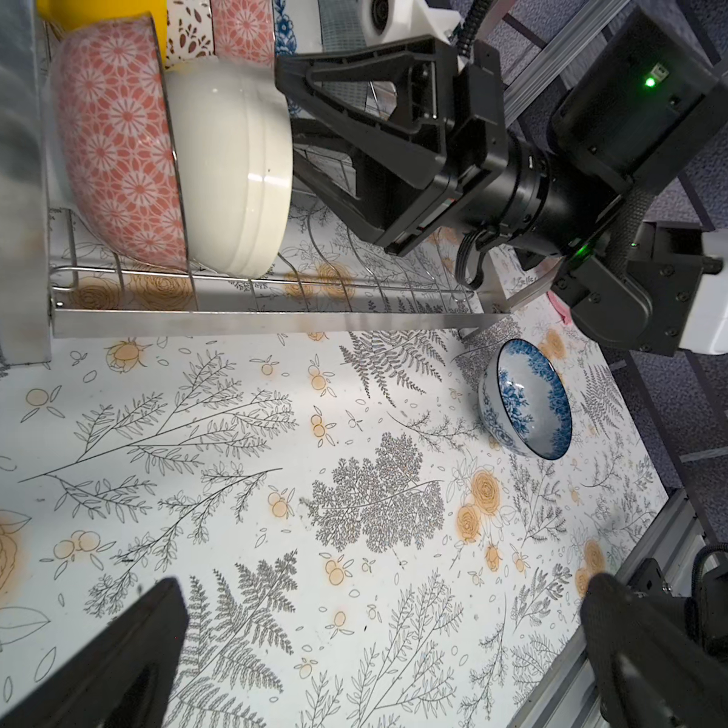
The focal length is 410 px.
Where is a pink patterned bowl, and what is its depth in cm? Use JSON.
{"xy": [113, 119], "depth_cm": 16.8}
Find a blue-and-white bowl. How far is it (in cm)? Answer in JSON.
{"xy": [526, 413], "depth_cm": 45.5}
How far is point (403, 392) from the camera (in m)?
0.381
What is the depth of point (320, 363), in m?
0.336
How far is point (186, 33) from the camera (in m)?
0.236
